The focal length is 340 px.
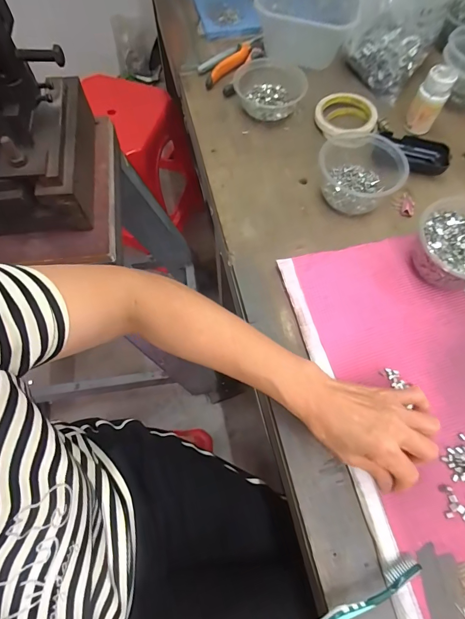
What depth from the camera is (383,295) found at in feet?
1.401

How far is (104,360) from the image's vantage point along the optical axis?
44.18 inches

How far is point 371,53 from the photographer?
22.71 inches

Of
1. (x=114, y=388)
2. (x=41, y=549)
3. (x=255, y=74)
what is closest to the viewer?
(x=41, y=549)

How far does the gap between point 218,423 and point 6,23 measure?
36.60 inches

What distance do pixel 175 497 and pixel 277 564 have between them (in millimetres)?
179

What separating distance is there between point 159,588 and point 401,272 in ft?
1.626

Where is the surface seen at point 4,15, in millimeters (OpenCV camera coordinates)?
(-253, -327, 399)

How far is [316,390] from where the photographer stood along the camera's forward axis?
311 millimetres

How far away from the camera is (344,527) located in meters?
0.329

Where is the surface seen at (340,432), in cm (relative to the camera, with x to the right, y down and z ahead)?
(9.7, 11.1, 30.1)

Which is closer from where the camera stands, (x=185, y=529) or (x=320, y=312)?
(x=320, y=312)

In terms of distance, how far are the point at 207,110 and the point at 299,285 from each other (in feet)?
1.172

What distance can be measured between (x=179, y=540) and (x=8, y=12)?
2.265 ft

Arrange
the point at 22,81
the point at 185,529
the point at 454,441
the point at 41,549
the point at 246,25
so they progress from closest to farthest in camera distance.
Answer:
the point at 41,549
the point at 454,441
the point at 22,81
the point at 185,529
the point at 246,25

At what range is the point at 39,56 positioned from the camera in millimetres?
410

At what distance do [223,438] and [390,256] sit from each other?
741mm

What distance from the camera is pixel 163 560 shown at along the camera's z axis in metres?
0.441

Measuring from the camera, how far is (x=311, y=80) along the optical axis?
649 mm

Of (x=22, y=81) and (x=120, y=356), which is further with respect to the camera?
(x=120, y=356)

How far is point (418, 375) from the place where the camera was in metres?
0.386

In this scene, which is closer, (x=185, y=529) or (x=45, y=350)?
(x=45, y=350)

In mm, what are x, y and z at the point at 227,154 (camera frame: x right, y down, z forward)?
(-7, -242, 547)
